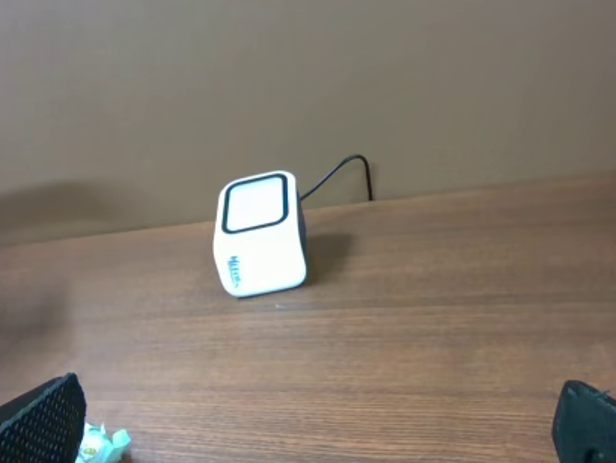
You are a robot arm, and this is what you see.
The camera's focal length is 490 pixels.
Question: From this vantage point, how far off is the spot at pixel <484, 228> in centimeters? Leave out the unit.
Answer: 50.8

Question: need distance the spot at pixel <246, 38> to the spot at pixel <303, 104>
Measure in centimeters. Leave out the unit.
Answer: 10.3

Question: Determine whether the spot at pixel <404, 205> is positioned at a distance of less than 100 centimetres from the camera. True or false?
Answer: true

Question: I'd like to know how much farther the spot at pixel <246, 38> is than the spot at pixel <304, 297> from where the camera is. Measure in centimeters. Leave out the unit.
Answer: 10.2

